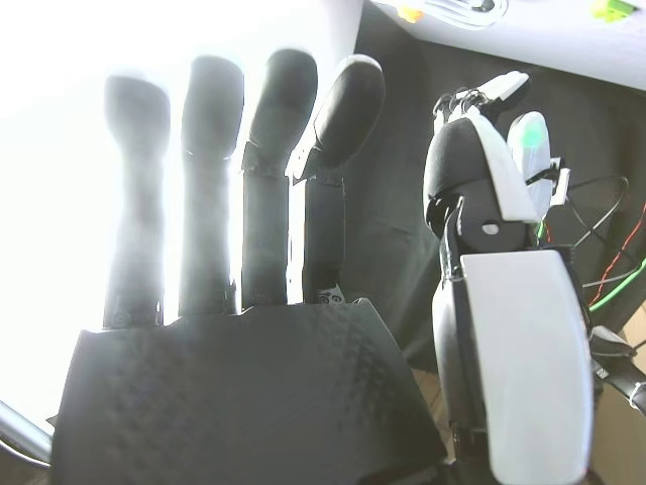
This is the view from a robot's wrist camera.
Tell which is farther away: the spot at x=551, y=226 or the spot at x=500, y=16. spot at x=551, y=226
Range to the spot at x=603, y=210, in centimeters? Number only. 78.0
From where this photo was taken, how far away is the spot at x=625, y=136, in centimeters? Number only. 71.0
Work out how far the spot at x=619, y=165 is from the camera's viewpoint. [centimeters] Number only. 73.4
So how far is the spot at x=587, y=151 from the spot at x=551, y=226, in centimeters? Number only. 19.7
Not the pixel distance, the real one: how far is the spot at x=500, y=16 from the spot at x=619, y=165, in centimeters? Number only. 58.4
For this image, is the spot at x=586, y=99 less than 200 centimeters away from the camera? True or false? true
